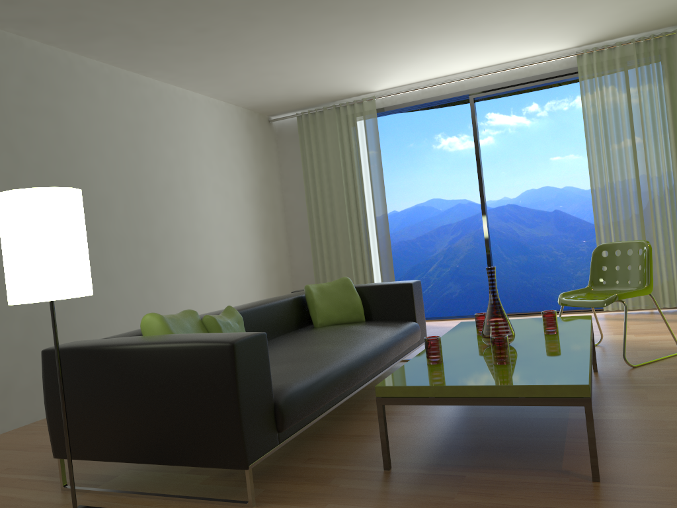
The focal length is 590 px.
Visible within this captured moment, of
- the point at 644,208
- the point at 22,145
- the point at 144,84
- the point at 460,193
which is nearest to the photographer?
the point at 22,145

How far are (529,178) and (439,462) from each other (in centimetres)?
1050

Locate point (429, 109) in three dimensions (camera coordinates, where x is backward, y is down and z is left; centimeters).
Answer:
(-1251, -308, -194)

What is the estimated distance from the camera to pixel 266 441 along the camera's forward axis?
7.53 feet

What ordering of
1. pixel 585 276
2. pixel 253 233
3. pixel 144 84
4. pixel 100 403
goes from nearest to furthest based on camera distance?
pixel 100 403 < pixel 144 84 < pixel 253 233 < pixel 585 276

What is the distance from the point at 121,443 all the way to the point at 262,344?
72cm

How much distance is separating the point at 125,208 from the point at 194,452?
3071 millimetres

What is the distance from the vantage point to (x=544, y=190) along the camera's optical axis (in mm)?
11924

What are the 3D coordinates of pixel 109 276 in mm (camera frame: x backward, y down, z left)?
(-4603, 179, 1798)

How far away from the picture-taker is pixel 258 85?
586 centimetres

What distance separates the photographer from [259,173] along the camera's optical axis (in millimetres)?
6848

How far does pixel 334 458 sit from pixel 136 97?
378 cm

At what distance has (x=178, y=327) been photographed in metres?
2.75

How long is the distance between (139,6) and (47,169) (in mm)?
1323

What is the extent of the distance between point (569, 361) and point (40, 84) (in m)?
3.92

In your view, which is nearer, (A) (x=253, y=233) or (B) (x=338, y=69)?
(B) (x=338, y=69)

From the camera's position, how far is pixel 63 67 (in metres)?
4.39

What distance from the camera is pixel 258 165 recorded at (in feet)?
22.4

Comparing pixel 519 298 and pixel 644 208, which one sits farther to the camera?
pixel 519 298

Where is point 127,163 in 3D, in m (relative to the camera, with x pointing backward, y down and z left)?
(-4.91, -0.76, 1.77)

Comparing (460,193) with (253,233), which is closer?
(253,233)

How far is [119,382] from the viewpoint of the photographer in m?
2.37

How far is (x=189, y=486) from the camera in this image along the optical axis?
245 cm
